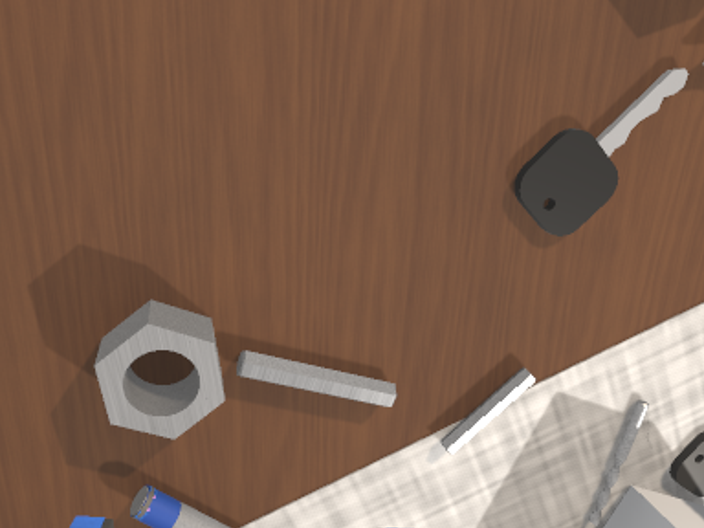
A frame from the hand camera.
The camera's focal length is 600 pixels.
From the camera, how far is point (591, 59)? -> about 18.1 centimetres
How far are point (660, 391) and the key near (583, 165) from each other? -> about 9.8 centimetres
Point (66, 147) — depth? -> about 15.0 centimetres
